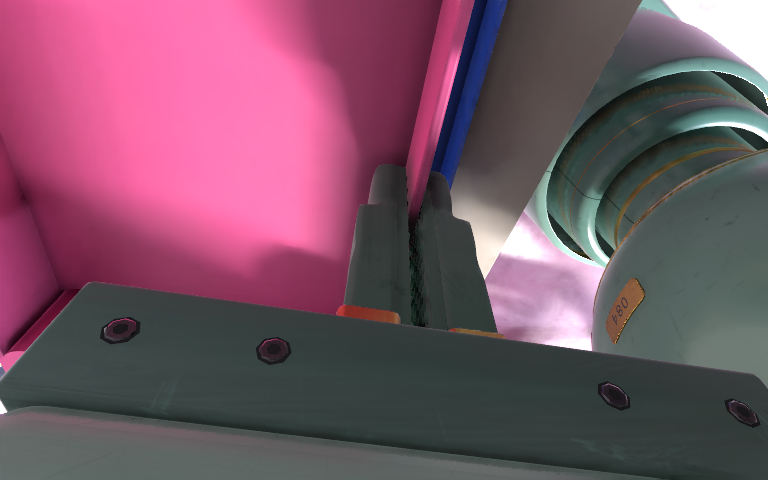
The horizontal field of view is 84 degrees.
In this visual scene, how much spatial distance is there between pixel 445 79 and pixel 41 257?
185mm

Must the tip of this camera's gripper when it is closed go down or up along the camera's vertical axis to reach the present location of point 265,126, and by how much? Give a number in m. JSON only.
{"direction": "up", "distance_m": 0.022}

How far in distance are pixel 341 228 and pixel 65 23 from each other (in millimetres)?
109

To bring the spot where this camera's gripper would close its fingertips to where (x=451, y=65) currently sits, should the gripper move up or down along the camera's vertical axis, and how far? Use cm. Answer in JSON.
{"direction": "up", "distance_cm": 2.4}

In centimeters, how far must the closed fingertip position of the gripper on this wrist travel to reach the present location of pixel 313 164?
3.5

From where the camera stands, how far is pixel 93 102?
0.143 metres

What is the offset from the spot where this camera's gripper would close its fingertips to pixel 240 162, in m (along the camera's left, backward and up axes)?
(0.060, -0.003, 0.011)

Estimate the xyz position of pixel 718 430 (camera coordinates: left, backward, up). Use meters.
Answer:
(-0.048, -0.061, -0.028)

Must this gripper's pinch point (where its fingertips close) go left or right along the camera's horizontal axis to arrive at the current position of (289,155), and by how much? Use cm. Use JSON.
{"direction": "left", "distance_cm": 4.2}

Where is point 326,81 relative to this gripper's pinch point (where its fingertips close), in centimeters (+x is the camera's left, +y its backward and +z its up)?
(2.7, 1.5, 3.4)

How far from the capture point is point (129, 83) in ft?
0.457

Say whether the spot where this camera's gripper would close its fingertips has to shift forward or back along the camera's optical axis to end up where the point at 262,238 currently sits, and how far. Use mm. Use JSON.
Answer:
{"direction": "forward", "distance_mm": 23}

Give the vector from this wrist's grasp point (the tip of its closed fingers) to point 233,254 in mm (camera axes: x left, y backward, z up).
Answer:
(72, -28, -23)

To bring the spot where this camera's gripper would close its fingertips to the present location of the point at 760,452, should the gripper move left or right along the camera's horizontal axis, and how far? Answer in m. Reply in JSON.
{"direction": "right", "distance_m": 0.045}

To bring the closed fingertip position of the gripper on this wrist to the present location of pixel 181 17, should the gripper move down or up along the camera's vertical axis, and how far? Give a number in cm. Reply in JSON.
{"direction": "up", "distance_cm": 5.0}

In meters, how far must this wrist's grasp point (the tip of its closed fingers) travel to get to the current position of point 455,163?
0.130

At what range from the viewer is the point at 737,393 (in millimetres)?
68

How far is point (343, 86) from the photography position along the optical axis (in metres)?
0.138

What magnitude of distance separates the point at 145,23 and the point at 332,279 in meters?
0.113

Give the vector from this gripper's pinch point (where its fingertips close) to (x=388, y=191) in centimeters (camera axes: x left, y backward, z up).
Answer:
(0.7, 2.3, -0.2)
